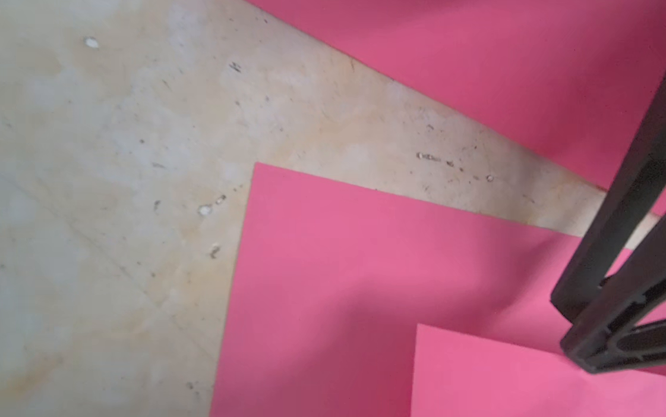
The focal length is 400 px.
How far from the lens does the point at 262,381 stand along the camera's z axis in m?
0.136

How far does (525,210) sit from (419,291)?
5.8 centimetres

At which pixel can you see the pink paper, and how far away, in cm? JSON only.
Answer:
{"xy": [320, 328], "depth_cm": 14.1}

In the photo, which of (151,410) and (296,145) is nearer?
(151,410)

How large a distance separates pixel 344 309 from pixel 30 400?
0.096m

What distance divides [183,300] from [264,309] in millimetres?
26

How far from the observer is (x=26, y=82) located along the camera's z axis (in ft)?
0.495

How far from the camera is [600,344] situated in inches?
4.06

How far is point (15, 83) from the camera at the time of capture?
0.494ft

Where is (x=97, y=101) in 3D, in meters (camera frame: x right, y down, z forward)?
(-0.074, -0.031, 0.152)

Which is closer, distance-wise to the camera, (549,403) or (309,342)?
(549,403)

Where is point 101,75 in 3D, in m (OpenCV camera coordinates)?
(-0.073, -0.039, 0.154)

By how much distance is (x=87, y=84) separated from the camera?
153 millimetres

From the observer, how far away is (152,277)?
14.1 cm

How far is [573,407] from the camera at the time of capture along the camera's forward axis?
0.357ft

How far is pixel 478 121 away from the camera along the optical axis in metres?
0.166

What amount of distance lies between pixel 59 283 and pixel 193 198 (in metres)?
0.045
